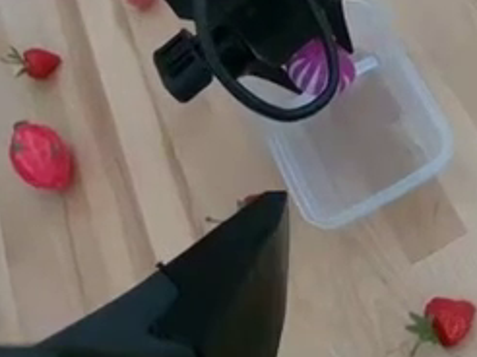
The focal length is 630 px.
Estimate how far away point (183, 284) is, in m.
0.070
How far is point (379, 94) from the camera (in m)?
0.522
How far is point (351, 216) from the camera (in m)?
0.430
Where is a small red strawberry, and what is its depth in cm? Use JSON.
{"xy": [443, 326], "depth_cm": 41.1}
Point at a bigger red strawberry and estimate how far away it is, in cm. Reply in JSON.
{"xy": [43, 162], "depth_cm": 56.1}
